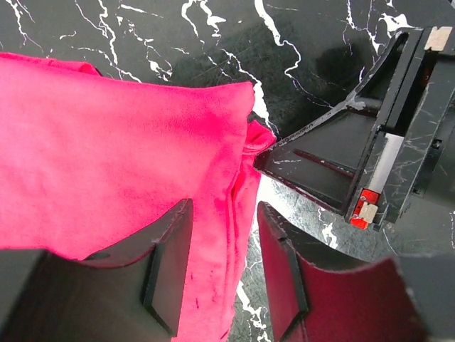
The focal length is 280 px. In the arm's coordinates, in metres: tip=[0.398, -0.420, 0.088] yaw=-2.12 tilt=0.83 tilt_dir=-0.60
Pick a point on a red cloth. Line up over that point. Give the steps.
Red cloth: pixel (102, 153)
Going straight down, the gripper lands at: (222, 198)
Error right in the picture ≈ -0.080 m
Error up in the picture ≈ 0.029 m
Picture right, in the arm's axes = (cos(yaw), sin(yaw)) = (cos(-2.12), sin(-2.12)) = (-0.522, -0.853)
Picture up, in the arm's axes = (-sin(yaw), cos(yaw)) = (0.853, -0.522)
Move = error right × picture right + error up × picture up = -0.080 × (-0.522, -0.853) + 0.029 × (0.853, -0.522) = (0.066, 0.053) m
Target = tip + move = (0.398, -0.420) + (0.066, 0.053) = (0.464, -0.367) m
Length of the move = √(0.066² + 0.053²) = 0.085 m
Lined up before moving (within 0.02 m)? 0.085 ≥ 0.02, so no
